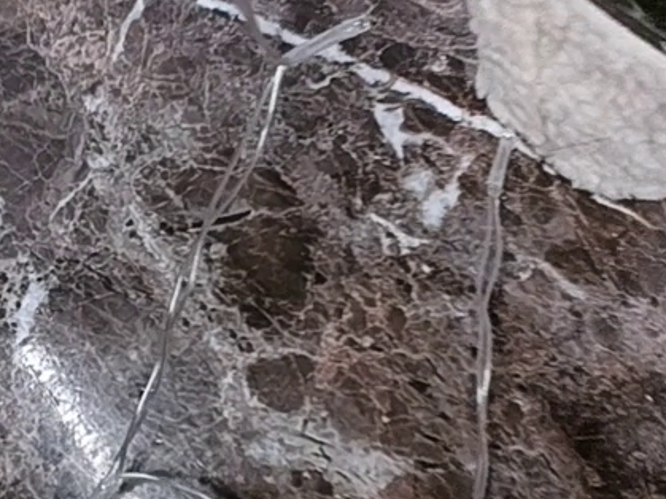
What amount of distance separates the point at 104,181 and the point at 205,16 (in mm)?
73

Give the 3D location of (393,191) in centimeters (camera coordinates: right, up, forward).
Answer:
(1.7, 1.7, 15.5)

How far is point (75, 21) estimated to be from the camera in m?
0.185

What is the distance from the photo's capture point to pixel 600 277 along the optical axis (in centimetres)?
14.5

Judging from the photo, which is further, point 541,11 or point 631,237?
point 631,237

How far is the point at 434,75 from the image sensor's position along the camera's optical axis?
0.170 metres

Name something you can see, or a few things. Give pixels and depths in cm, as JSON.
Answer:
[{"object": "marble", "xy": [479, 371], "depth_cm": 13.7}, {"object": "pot", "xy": [603, 102], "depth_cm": 11.5}]

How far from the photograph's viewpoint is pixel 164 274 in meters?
0.146

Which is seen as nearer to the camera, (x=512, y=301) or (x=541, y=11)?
(x=541, y=11)

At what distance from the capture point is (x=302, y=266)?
0.483 feet

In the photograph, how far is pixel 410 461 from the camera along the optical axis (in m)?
0.128

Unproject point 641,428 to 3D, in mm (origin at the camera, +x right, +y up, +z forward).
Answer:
(87, -47, 130)

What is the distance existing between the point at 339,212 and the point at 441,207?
29 millimetres

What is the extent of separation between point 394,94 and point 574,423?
11.0cm

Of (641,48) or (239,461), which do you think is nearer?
(641,48)

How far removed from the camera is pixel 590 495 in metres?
0.124

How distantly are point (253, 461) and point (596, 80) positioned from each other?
0.400 feet

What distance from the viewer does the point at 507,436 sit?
0.130 meters
